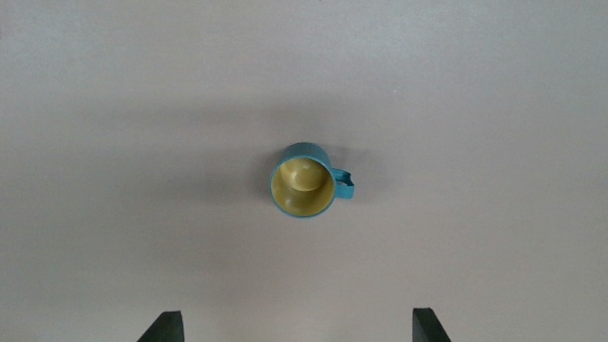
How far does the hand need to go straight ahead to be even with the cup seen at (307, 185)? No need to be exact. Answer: Approx. 41 cm
